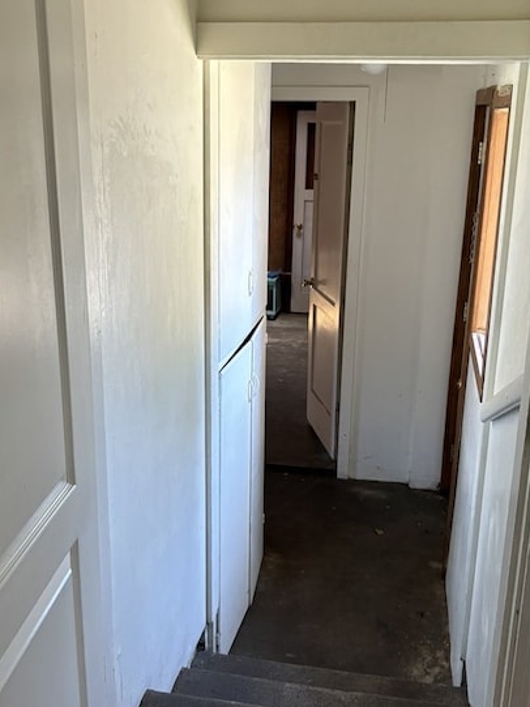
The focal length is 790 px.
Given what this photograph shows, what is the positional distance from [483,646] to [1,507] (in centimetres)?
170

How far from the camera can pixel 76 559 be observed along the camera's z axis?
1.36m

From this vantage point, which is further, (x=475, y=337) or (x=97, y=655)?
(x=475, y=337)

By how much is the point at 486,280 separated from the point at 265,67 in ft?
4.39

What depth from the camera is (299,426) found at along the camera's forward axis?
541 cm

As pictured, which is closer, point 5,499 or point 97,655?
point 5,499

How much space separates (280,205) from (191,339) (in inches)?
258

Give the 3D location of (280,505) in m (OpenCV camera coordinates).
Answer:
(0.08, 0.86, 4.42)

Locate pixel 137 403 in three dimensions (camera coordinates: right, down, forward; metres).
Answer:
(-0.30, 0.12, 1.85)

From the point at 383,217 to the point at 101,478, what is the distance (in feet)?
10.2

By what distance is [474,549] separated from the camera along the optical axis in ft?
8.69

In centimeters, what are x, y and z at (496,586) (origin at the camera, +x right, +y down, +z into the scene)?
(61, 61, 207)

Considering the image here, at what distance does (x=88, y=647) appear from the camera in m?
1.44

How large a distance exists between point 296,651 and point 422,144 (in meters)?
2.63

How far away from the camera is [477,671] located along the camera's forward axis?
2.37 metres

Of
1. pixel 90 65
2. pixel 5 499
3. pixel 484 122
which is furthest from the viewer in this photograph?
pixel 484 122

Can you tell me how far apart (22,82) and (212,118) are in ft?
4.40

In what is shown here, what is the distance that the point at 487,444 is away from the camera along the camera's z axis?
2.52m

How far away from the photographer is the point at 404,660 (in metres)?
3.15

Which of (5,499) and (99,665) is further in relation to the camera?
(99,665)

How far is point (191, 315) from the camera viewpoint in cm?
231

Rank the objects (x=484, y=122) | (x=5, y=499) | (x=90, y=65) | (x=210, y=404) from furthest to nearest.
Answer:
1. (x=484, y=122)
2. (x=210, y=404)
3. (x=90, y=65)
4. (x=5, y=499)

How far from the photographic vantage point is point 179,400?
2242 millimetres
